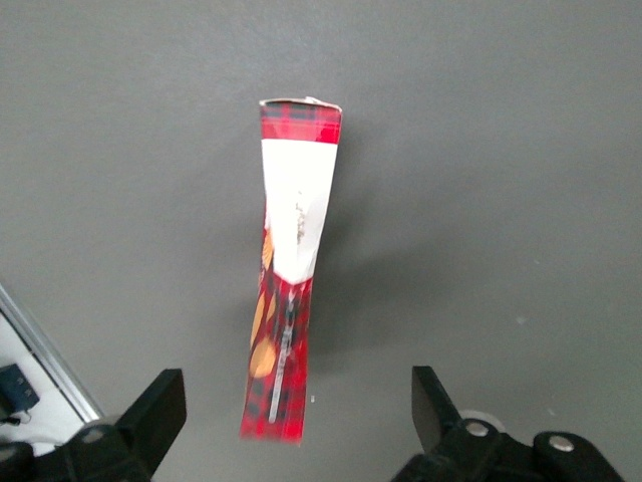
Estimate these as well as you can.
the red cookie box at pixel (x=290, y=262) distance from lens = 21.5 centimeters
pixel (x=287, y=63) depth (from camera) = 28.3 centimeters
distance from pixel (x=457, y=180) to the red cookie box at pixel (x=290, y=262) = 17.2 centimeters
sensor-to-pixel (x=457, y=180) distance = 31.3 centimeters
